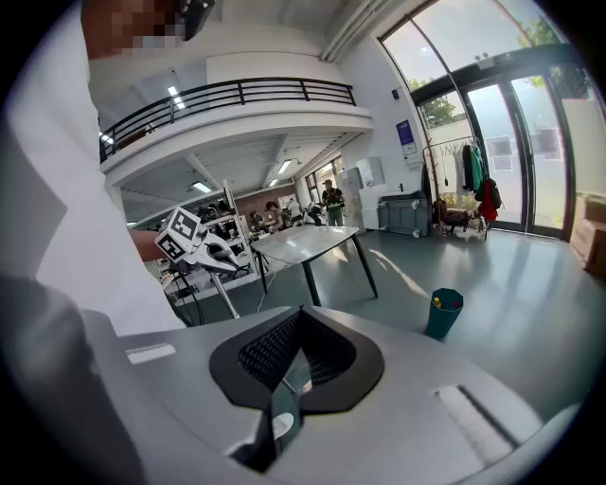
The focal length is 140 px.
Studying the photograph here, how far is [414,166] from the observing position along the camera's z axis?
85.21 inches

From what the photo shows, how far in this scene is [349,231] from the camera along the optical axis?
1.065 metres

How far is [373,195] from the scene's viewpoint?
2.924m

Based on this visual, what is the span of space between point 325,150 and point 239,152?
2.772 meters

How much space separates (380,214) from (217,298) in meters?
3.653

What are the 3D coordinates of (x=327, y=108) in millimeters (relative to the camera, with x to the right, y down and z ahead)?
(432, -2339, 2043)

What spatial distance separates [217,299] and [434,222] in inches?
160.45

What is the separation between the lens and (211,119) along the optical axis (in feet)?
4.666

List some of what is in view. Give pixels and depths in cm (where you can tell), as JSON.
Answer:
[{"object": "can", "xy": [443, 312]}, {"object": "table", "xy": [306, 245], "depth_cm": 101.1}]

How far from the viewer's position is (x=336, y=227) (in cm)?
128.6

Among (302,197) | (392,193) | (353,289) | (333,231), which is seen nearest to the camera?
(333,231)

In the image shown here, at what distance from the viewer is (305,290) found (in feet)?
5.607

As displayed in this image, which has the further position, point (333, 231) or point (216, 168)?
point (216, 168)

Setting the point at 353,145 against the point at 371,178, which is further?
the point at 353,145

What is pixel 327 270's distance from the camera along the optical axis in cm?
206.8

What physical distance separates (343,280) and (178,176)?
4204 mm

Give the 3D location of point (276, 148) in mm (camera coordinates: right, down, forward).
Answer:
(-632, -2181, 3114)

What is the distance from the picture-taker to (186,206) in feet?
6.166
